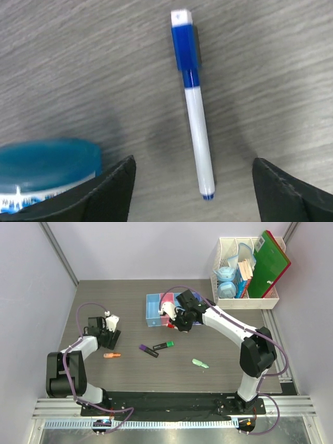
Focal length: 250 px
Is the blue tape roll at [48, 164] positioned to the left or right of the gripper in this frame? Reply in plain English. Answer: I'd say left.
